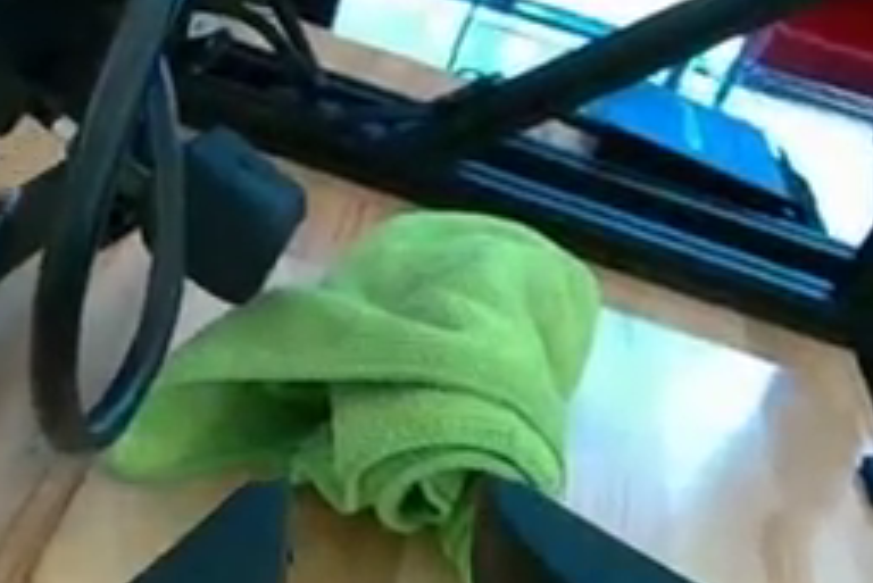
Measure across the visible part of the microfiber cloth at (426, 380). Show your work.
True size ≈ 10.7 cm
Edges: (217, 321), (564, 420)
Apparent size = sqrt((564 - 217)^2 + (420 - 321)^2) = 361 px
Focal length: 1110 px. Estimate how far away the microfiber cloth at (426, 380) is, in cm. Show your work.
Distance = focal length * true size / apparent size = 1110 * 10.7 / 361 = 32.9 cm
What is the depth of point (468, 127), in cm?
53.2
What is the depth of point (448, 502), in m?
0.319
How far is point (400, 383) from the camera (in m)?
0.315
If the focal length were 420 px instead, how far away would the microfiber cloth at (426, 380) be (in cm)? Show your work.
Distance = focal length * true size / apparent size = 420 * 10.7 / 361 = 12.4 cm
